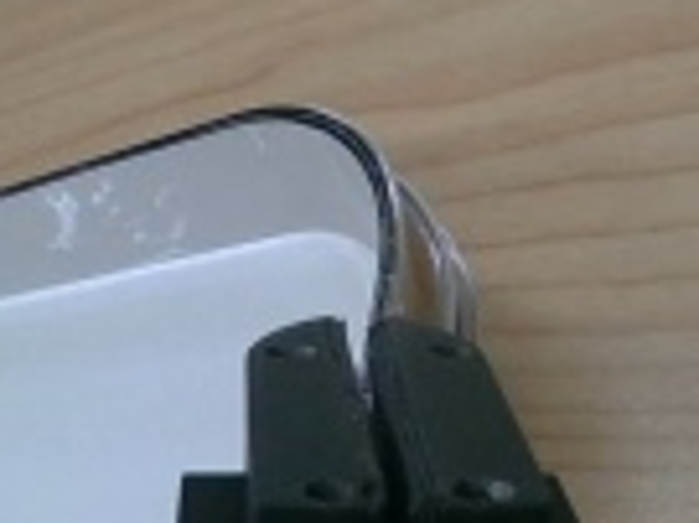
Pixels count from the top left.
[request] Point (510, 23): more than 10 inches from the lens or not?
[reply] no
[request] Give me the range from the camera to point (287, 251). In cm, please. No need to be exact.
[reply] 18 centimeters
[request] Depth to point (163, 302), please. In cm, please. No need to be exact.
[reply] 19 centimeters
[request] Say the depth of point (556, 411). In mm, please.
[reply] 148 millimeters
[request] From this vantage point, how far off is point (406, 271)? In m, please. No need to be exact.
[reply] 0.12 meters
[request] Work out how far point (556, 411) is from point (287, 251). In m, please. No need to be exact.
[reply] 0.05 meters
